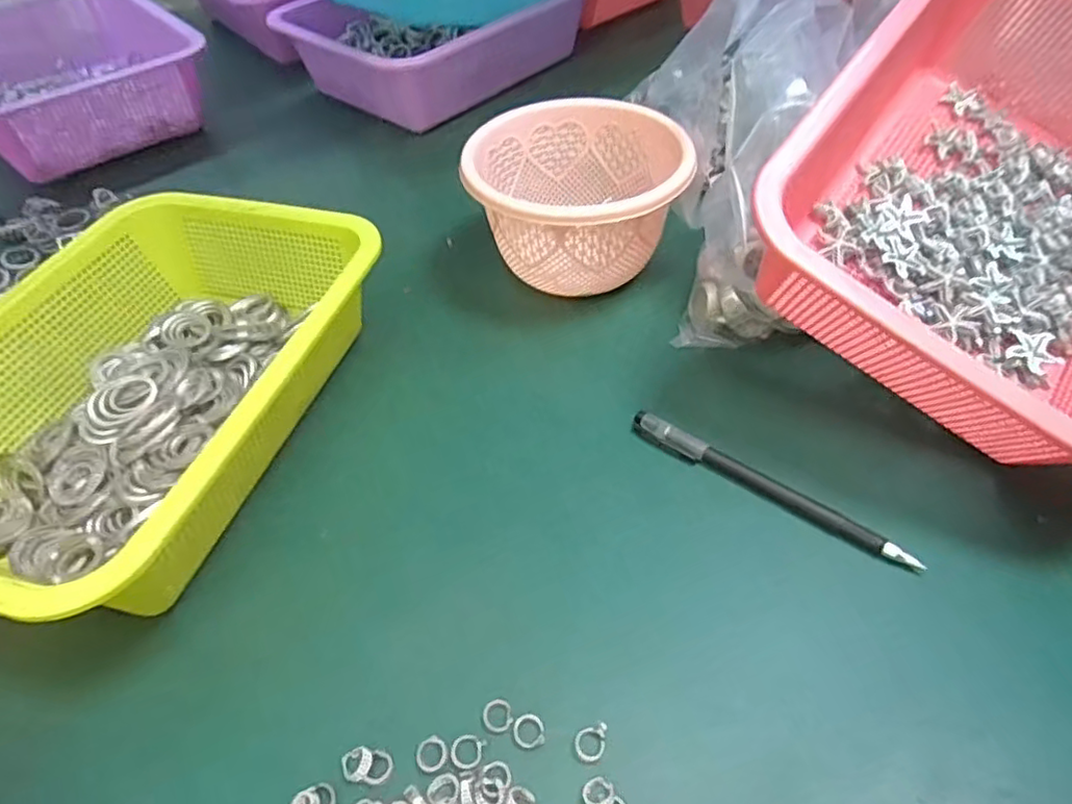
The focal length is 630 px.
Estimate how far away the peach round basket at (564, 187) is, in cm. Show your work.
Edges: (458, 170), (697, 170)
Physical size parallel to the image plane ≈ 16.6 cm
Size in the image = 697 - 458 = 239 px
Distance = focal length × physical size / size in the image = 630 × 16.6 / 239 = 43.8 cm
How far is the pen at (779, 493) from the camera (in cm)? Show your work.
Edges: (632, 419), (923, 571)
Physical size parallel to the image plane ≈ 16.9 cm
Size in the image = √((923 - 632)² + (571 - 419)²) = 328 px
Distance = focal length × physical size / size in the image = 630 × 16.9 / 328 = 32.5 cm
